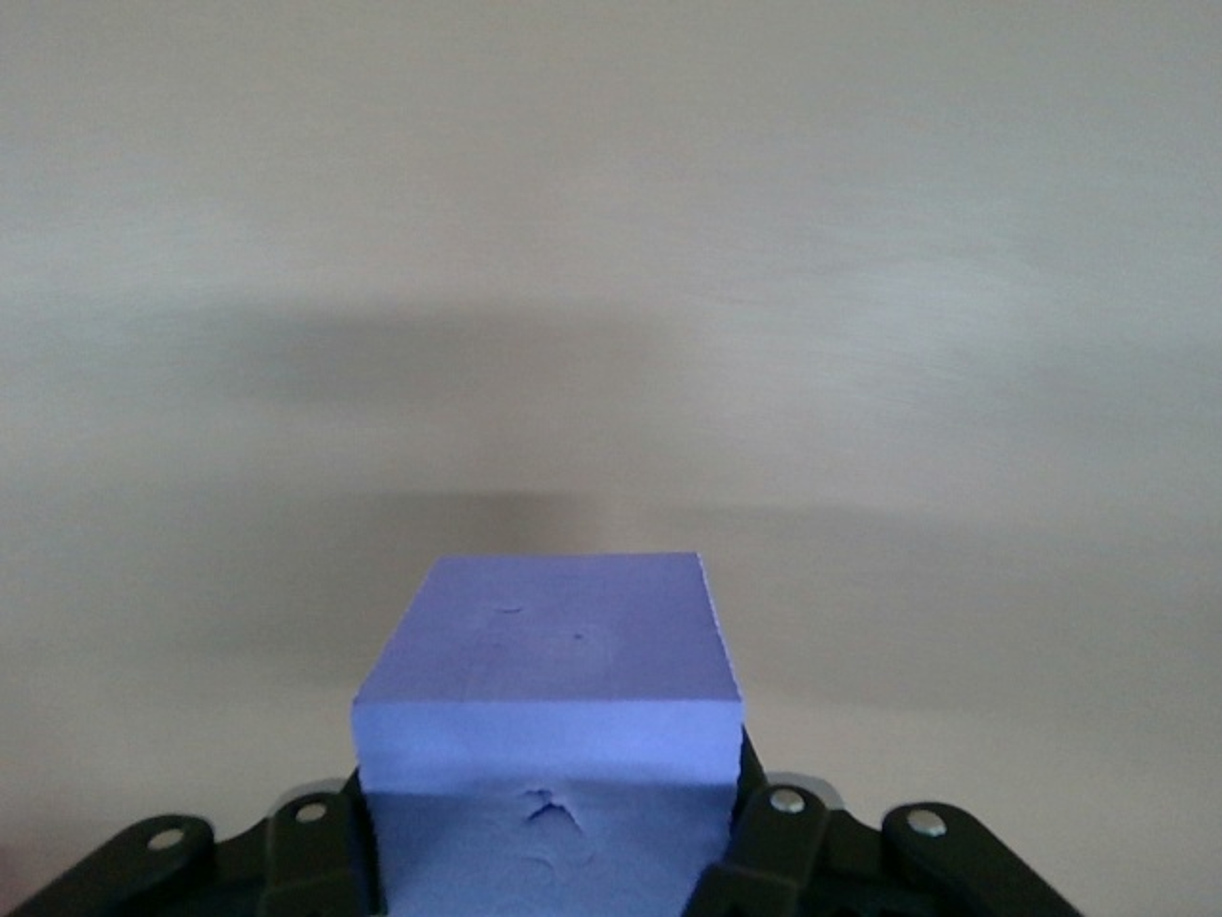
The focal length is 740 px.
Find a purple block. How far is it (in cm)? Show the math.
Position in the image: (548, 707)
Edges: (354, 735), (739, 735)
Size in pixels = 739 - 354 = 385 px
Actual size ≈ 5.9 cm
Distance from the camera = focal length * actual size / size in pixels = 740 * 5.9 / 385 = 11.3 cm
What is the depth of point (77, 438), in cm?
24.9
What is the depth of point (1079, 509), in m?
0.245
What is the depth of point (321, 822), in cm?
10.9
